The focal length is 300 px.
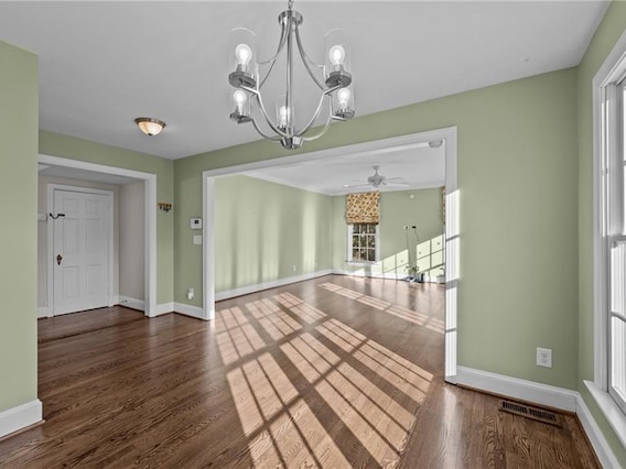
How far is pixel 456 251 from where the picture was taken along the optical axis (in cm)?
264

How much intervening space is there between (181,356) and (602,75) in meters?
3.97

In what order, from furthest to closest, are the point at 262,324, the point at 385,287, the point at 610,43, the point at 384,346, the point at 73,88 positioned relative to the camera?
the point at 385,287
the point at 262,324
the point at 384,346
the point at 73,88
the point at 610,43

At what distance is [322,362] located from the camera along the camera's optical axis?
3.02 m

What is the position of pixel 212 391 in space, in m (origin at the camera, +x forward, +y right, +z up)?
(2.46, -0.83, -1.28)

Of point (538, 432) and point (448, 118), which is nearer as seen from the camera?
point (538, 432)

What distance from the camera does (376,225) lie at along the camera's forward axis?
887 cm

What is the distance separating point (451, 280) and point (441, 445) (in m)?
1.26

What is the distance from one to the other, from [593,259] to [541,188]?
65cm

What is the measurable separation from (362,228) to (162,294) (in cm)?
597

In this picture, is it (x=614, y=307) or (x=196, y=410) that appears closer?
(x=614, y=307)

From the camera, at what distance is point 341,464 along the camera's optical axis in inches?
66.4

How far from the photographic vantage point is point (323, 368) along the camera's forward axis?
2902 mm

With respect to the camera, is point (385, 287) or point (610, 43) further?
point (385, 287)

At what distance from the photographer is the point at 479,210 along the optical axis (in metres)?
2.55

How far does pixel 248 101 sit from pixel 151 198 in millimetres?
3311

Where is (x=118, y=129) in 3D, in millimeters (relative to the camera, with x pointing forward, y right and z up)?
(3500, -2281, 1231)

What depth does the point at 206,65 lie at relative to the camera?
2.20 m

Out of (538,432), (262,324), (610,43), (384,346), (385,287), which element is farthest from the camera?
(385,287)

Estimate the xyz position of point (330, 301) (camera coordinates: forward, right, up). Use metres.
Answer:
(5.76, 0.31, -1.26)

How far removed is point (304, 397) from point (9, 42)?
3.19 metres

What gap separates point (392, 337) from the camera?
3.76m

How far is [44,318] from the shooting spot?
14.9 feet
